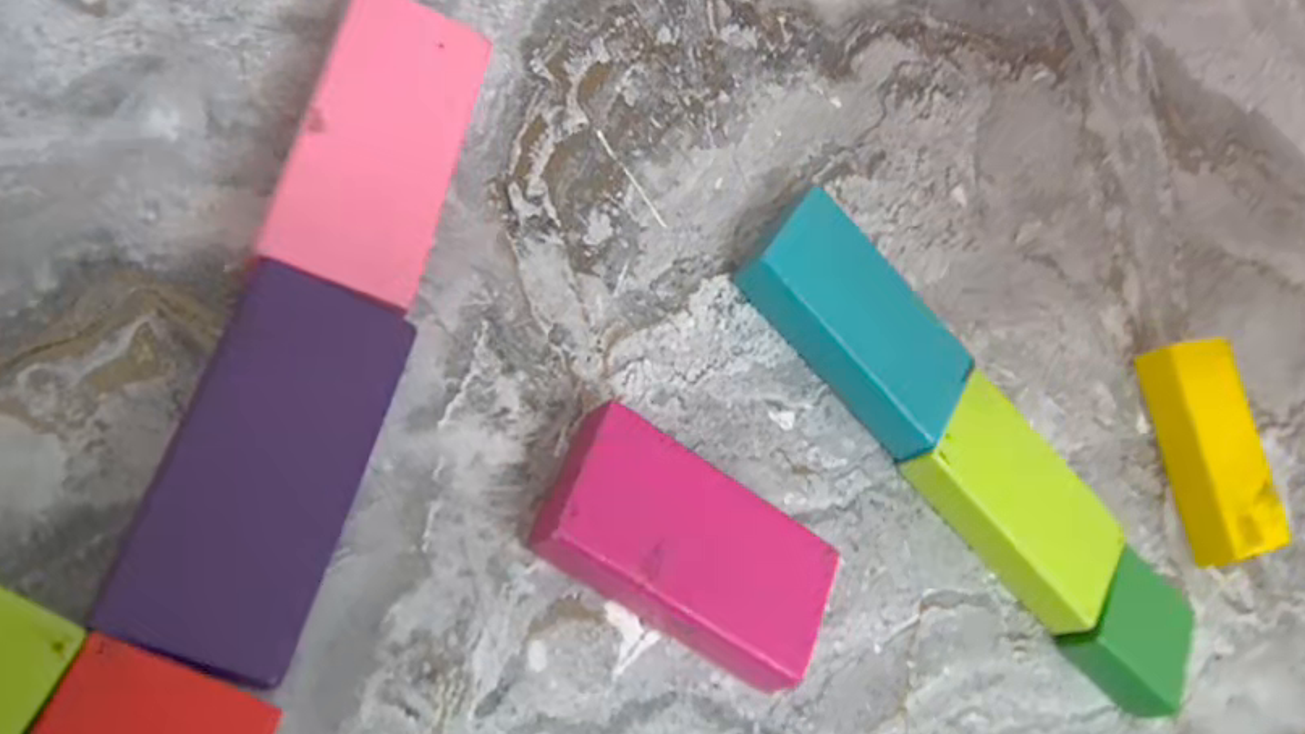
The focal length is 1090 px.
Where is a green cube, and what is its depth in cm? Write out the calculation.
Position in the image: (1136, 653)
Opposite edges: (1105, 693), (1180, 590)
Size in the image = √((1180 − 1105)² + (693 − 590)²) = 127 px
Actual size ≈ 3.3 cm
Distance = focal length × actual size / size in the image = 1090 × 3.3 / 127 = 28.3 cm
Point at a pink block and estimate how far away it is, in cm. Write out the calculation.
Position in the image: (662, 532)
Opposite edges: (563, 470), (820, 625)
Size in the image = √((820 − 563)² + (625 − 470)²) = 300 px
Actual size ≈ 6.2 cm
Distance = focal length × actual size / size in the image = 1090 × 6.2 / 300 = 22.5 cm
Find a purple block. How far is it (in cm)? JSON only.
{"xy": [209, 594], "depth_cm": 16.5}
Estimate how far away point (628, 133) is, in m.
0.257
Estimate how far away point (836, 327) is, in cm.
25.2
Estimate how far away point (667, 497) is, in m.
0.215
